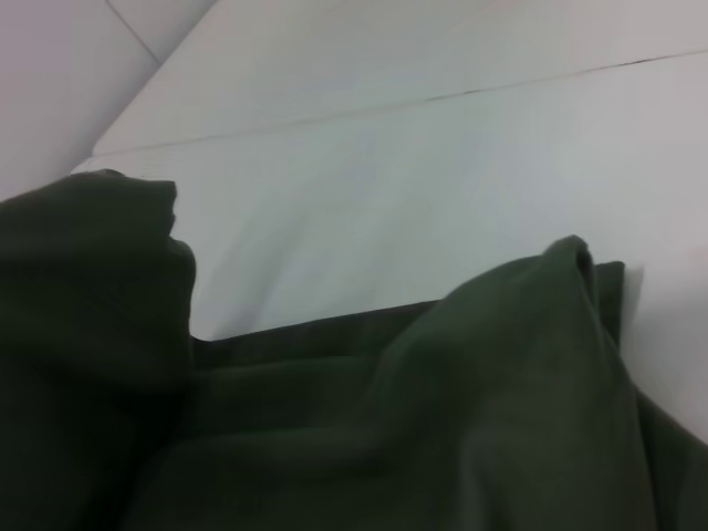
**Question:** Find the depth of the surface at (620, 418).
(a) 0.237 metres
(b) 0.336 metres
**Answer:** (a) 0.237 metres

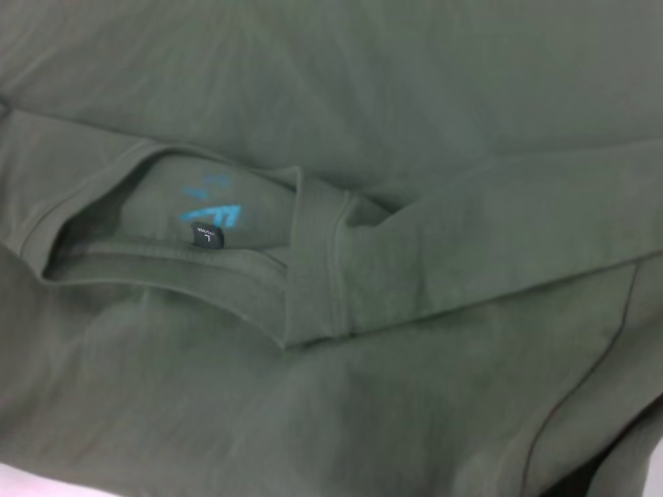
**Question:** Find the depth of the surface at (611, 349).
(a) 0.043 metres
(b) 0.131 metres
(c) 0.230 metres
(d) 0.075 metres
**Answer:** (c) 0.230 metres

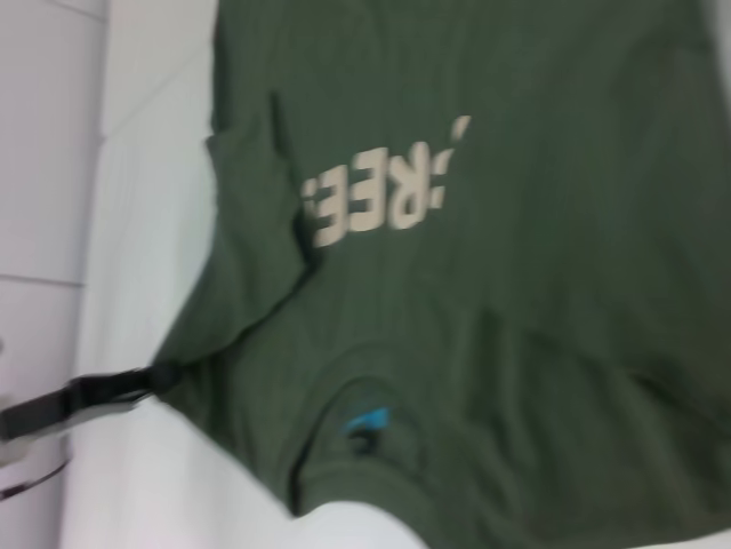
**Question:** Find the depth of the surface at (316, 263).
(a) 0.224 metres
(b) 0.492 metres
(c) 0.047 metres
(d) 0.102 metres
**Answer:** (b) 0.492 metres

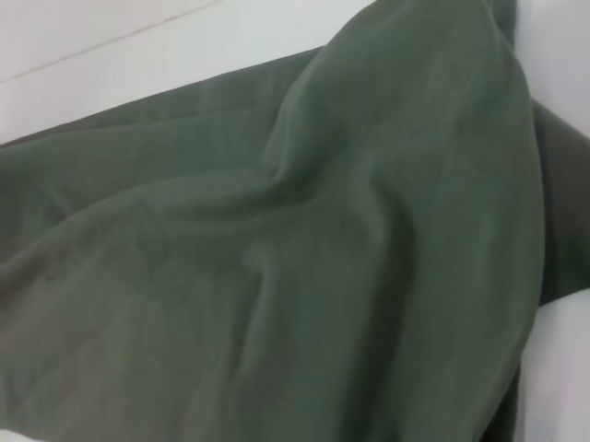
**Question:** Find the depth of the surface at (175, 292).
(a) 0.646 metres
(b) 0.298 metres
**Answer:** (b) 0.298 metres

